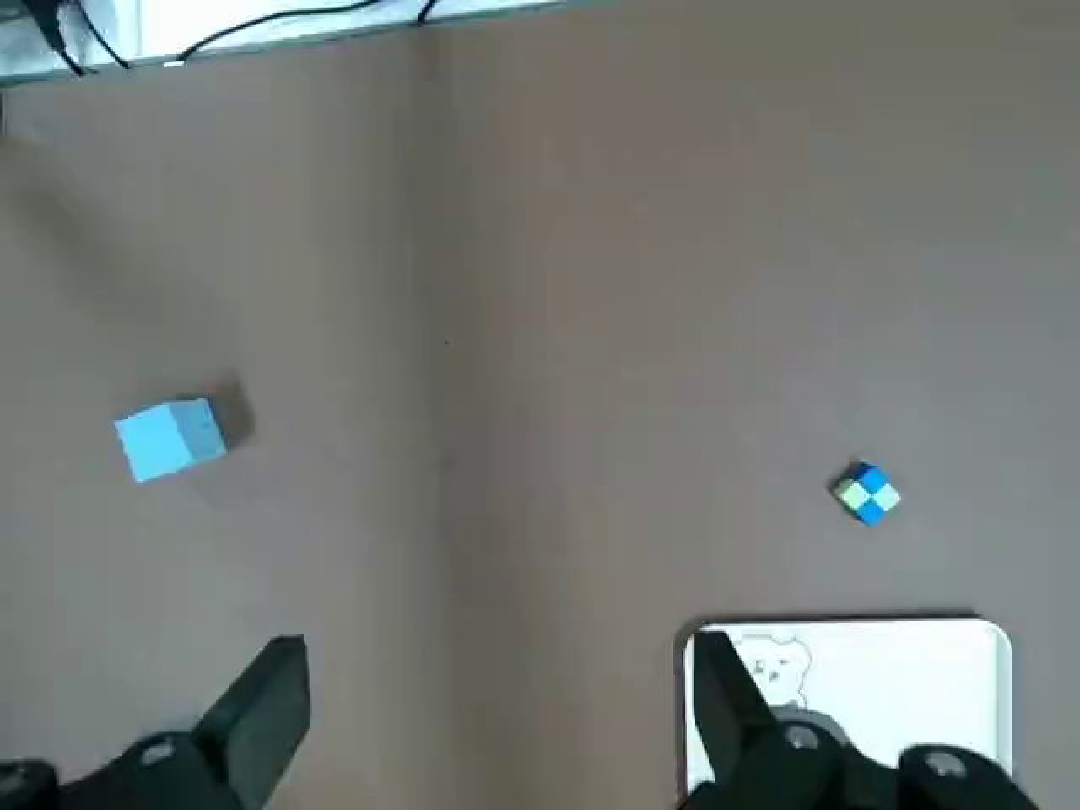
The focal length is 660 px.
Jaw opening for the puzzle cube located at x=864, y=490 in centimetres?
Around 4.9cm across.
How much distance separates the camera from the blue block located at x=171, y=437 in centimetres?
Close to 59.9cm.
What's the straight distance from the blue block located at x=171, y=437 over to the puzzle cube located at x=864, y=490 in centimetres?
They're about 64.2cm apart.
